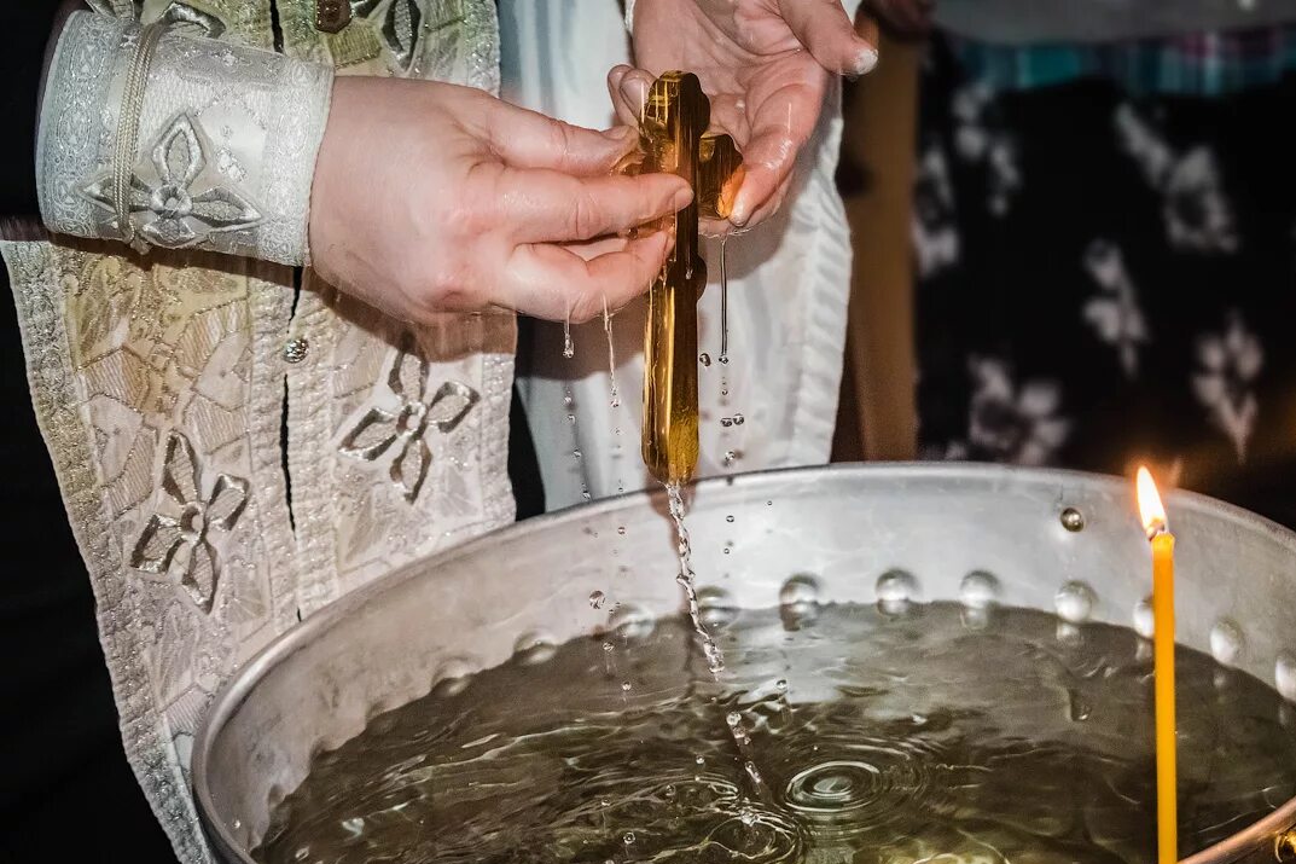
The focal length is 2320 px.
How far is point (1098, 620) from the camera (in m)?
1.280
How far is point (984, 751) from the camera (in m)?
1.129
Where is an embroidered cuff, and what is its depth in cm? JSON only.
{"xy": [180, 140], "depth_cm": 111.0}
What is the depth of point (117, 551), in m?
1.242
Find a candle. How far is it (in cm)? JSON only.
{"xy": [1161, 676], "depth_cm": 85.3}
